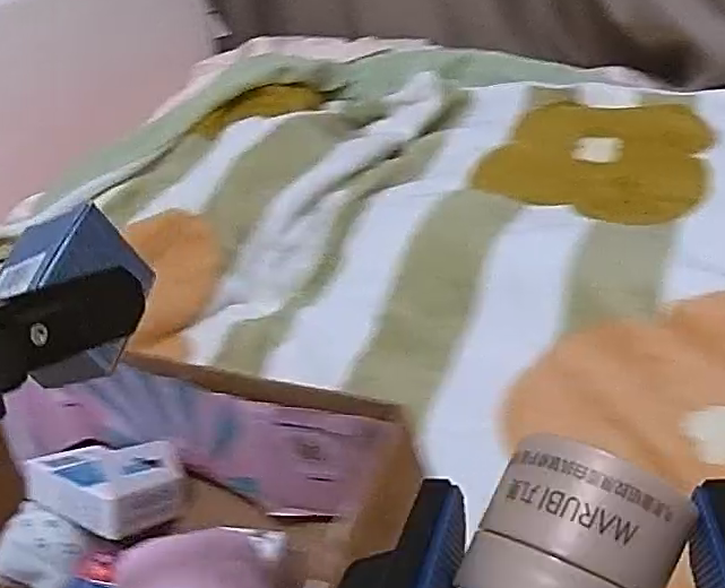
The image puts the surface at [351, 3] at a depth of 1098 mm.
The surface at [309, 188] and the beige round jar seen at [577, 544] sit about 586 mm from each other.
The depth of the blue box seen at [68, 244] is 189 mm.
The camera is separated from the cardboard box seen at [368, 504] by 264 mm.
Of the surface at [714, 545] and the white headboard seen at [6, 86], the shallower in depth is the surface at [714, 545].
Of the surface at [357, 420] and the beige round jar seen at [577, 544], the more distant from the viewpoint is the surface at [357, 420].
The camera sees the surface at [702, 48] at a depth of 748 mm.
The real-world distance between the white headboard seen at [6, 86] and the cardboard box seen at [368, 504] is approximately 824 mm.
